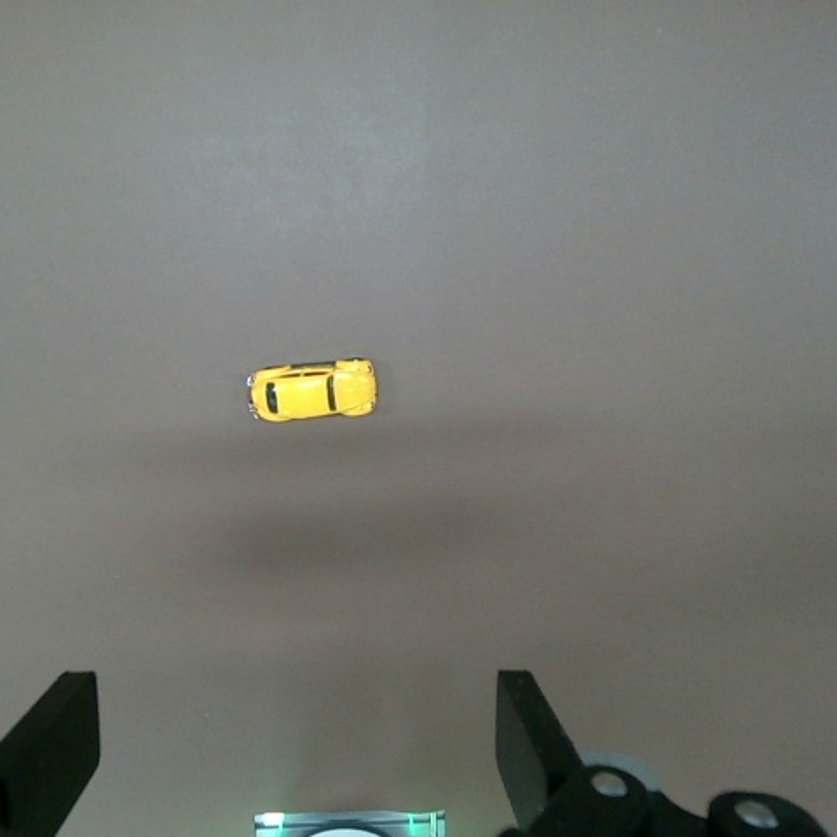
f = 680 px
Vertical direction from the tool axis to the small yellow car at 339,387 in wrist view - up
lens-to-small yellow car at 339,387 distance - 56.4 cm
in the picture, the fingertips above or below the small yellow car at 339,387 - below
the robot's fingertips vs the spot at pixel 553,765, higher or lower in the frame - higher
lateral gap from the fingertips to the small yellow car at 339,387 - 0.7 cm right
